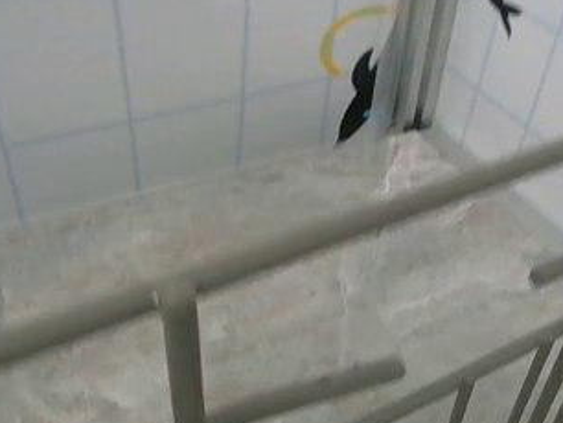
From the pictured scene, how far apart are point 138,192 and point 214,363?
0.713 ft

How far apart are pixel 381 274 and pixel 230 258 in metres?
0.355

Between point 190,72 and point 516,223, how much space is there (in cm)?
25.6

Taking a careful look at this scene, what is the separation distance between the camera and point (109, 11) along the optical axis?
47.6 cm

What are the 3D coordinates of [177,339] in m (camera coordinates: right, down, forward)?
(-0.014, 0.018, 0.102)

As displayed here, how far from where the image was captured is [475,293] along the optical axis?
441 mm

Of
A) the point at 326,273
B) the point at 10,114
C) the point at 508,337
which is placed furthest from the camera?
the point at 10,114

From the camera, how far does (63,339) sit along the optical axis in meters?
0.094

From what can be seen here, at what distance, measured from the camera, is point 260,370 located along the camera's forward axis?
1.277ft

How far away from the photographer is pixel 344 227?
0.110m

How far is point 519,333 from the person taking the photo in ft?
1.360

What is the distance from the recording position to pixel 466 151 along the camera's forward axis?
58.3 cm

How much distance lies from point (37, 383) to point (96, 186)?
0.666 feet

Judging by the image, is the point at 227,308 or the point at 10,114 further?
the point at 10,114

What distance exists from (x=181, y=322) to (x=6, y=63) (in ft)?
1.352

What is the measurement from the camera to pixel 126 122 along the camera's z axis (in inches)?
20.88

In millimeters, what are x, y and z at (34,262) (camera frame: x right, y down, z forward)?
(-146, 31, 448)

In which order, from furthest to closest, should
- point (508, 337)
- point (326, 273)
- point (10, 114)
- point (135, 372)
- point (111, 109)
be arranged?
point (111, 109)
point (10, 114)
point (326, 273)
point (508, 337)
point (135, 372)

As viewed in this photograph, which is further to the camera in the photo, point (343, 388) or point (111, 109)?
point (111, 109)

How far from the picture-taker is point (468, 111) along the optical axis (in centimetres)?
58.2

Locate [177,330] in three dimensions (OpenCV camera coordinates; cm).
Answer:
(-1.4, 1.6, 10.1)

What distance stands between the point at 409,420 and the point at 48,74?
313mm

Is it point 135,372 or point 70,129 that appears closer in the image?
point 135,372
